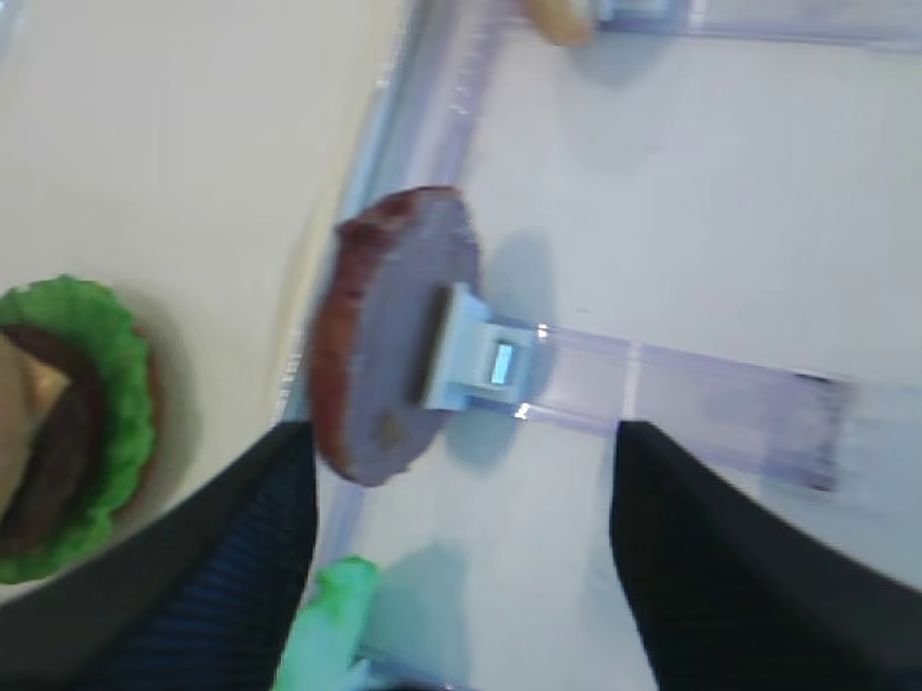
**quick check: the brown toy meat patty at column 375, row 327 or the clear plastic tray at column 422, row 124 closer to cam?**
The brown toy meat patty

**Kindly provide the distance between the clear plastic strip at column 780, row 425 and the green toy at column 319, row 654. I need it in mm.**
About 152mm

